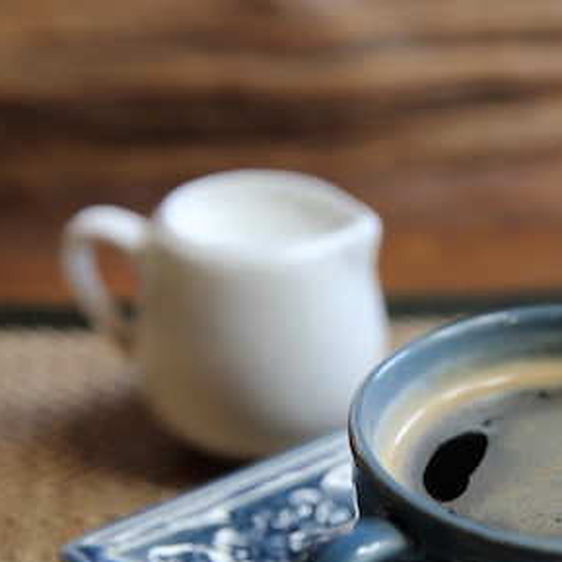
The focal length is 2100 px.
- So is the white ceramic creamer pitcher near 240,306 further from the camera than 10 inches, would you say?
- yes
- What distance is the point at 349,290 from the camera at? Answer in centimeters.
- 49.7 centimeters
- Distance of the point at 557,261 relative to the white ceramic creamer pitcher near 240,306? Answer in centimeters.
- 16.1 centimeters
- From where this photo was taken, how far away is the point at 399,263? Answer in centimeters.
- 61.9 centimeters
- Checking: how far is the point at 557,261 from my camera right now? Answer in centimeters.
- 62.5 centimeters
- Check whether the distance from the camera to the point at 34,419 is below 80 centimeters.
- yes
